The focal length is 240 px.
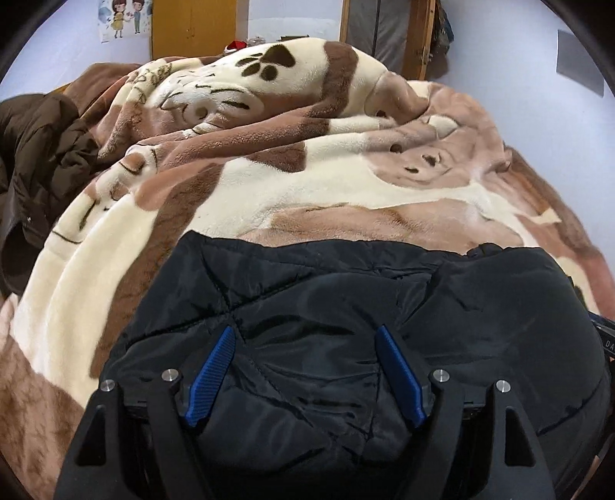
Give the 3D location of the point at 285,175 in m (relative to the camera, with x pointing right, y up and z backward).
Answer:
(-0.027, 0.126, -0.318)

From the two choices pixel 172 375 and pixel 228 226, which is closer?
pixel 172 375

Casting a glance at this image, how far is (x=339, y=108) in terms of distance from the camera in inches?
16.17

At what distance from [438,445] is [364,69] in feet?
1.915

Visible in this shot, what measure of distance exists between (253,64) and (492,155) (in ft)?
1.992

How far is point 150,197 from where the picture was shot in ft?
0.921

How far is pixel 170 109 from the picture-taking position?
0.372 m

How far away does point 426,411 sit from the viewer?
0.187ft

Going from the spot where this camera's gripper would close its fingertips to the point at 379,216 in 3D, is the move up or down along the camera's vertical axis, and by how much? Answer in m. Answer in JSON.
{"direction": "up", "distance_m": 0.090}

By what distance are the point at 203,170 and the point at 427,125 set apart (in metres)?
0.471

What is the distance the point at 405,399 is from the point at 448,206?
0.283m

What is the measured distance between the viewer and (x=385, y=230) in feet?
0.821

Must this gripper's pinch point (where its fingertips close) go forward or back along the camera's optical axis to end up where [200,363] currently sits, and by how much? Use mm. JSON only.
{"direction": "back", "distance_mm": 53}

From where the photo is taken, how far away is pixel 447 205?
10.66 inches

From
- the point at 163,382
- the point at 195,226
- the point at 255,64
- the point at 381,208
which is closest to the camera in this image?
the point at 163,382

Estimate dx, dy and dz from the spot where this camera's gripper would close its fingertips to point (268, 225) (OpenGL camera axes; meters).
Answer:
(-0.039, 0.077, -0.126)

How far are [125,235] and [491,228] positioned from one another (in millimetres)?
511

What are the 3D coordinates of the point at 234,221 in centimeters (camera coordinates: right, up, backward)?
(-7.7, 4.7, -25.1)

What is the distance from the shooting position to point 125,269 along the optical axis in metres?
0.207

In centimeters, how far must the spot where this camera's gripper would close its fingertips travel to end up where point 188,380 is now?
7.5

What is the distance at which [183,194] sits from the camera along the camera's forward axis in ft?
0.930

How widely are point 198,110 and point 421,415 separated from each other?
1.792 ft

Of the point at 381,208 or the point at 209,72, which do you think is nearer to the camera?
the point at 381,208

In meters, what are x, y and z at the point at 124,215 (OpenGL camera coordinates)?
(-0.245, 0.067, -0.250)

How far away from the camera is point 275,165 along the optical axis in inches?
13.12

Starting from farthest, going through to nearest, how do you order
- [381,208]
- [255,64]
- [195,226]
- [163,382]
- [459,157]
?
[459,157] > [255,64] > [381,208] > [195,226] > [163,382]

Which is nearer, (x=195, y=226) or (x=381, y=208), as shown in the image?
(x=195, y=226)
